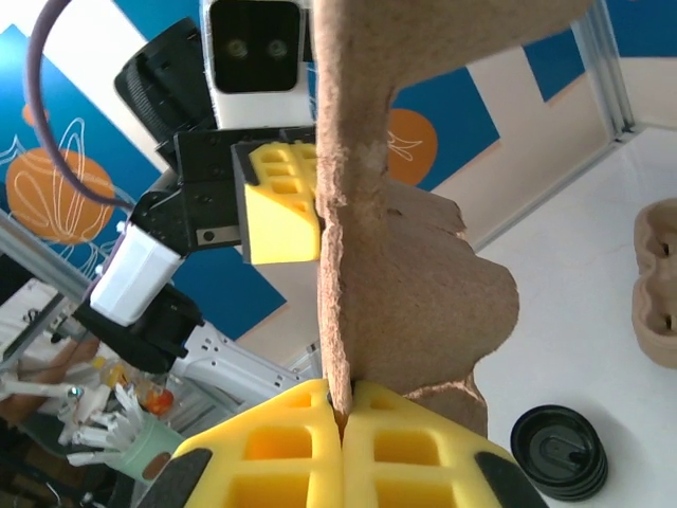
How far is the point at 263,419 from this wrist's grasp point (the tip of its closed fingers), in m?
0.03

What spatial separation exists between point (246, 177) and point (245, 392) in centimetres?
41.6

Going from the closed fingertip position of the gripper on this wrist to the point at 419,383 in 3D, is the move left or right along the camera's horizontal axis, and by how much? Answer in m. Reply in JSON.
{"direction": "right", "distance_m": 0.018}

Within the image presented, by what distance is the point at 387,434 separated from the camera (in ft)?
0.23

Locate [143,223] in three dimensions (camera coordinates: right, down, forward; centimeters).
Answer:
(-16.1, -2.5, 34.5)

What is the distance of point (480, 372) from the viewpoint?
0.62 metres

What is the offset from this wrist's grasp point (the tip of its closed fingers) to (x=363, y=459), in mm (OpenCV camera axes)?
(3, -3, -32)

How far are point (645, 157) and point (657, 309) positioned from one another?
16.06 inches

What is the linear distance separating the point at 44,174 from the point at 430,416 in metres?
0.78

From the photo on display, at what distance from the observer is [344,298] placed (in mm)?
74

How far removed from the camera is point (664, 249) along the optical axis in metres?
0.52

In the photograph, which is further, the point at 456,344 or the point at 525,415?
the point at 525,415

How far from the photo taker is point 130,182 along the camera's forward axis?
69.6cm

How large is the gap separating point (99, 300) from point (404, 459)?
455 millimetres

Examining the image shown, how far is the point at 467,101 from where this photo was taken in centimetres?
76.6

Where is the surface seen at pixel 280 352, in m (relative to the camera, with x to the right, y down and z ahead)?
(-0.121, 0.215, 0.906)

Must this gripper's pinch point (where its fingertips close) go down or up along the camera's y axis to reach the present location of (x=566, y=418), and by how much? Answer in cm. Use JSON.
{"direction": "down", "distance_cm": 14.9}

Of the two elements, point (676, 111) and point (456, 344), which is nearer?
point (456, 344)

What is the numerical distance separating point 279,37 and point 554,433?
0.49 meters

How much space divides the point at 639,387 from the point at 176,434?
79.1 centimetres

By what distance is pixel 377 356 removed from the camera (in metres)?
0.09

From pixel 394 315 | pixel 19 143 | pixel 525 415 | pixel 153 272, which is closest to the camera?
pixel 394 315

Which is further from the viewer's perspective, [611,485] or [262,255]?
[611,485]

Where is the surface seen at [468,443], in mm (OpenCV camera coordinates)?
(21, 30, 66)

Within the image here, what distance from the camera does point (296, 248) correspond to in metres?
0.16

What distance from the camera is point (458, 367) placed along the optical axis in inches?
4.05

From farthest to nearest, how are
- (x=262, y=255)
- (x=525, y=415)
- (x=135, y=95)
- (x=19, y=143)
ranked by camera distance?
(x=19, y=143)
(x=525, y=415)
(x=135, y=95)
(x=262, y=255)
